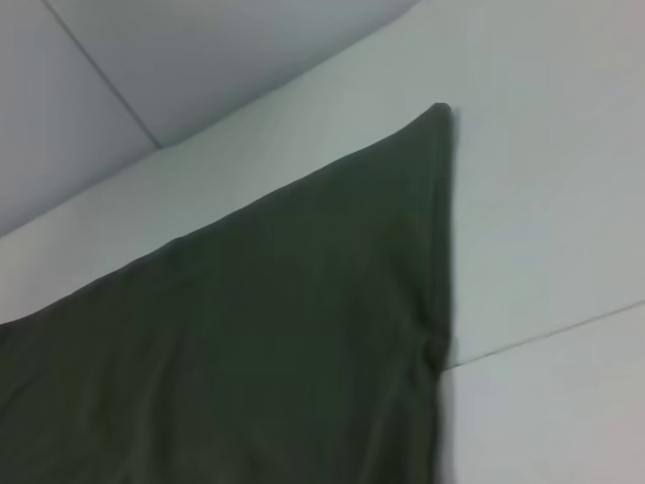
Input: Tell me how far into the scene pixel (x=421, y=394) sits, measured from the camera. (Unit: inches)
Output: 15.1 inches
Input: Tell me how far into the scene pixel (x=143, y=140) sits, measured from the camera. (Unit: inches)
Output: 40.7 inches
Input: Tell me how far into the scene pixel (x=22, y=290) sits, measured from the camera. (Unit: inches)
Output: 35.4 inches
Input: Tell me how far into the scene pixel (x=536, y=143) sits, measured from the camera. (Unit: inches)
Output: 20.2 inches
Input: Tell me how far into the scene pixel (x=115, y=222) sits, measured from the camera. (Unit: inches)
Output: 35.5 inches
